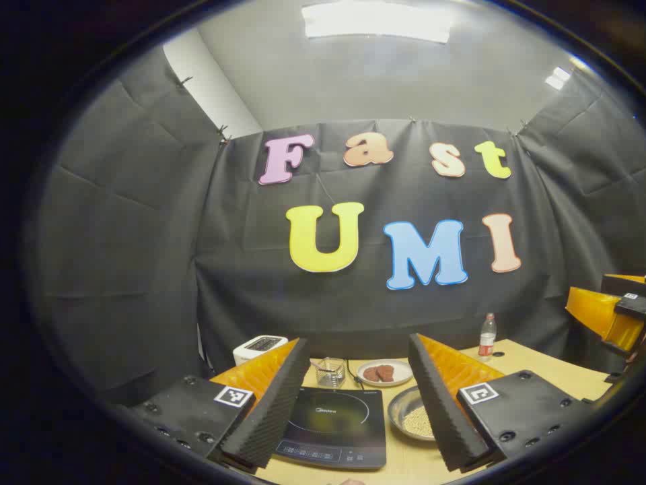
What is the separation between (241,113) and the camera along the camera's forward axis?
2.064m

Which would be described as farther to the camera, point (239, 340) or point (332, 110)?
point (332, 110)

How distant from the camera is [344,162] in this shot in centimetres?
103.5

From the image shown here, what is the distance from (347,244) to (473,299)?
0.642 m

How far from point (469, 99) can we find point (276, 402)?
2962 mm

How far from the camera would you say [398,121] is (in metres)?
1.056

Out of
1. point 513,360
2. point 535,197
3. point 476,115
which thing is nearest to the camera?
point 513,360

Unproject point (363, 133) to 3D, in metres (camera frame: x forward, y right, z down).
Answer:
(1.070, 0.205, -0.712)

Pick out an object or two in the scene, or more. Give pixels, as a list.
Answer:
- black induction cooktop (336, 424)
- pot (412, 417)
- glass cup (330, 370)

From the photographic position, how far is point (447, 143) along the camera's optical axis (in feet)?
3.113

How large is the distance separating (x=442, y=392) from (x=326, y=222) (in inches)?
36.37

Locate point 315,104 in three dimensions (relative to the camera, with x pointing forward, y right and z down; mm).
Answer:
(2180, -176, -1956)

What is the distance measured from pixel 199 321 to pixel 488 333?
1363 mm

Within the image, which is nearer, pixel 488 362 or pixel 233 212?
pixel 488 362

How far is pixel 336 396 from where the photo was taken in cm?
45.8

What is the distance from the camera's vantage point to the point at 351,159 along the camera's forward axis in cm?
103.0

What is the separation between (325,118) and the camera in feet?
7.963

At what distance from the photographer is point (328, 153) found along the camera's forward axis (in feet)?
3.522
